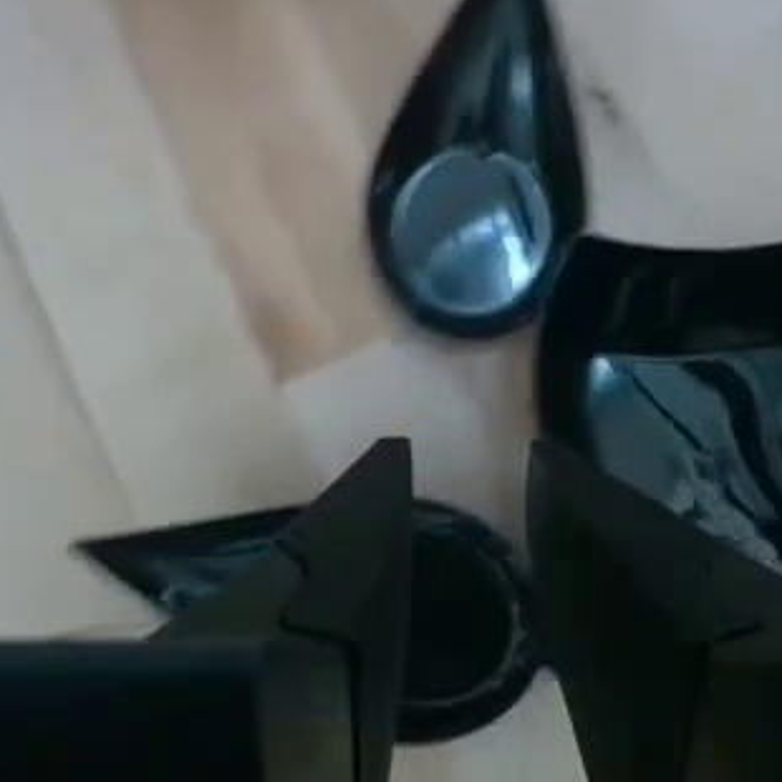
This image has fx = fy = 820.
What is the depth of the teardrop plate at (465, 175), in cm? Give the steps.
Real size ≈ 4.4 cm
Edges: (413, 86), (582, 176)
Size in pixels = sqrt((582 - 413)^2 + (176 - 86)^2) = 191 px
Depth = focal length * real size / size in pixels = 820 * 4.4 / 191 = 18.9 cm
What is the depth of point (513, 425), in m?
0.188
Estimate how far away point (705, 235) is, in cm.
19.5
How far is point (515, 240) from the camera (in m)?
0.186
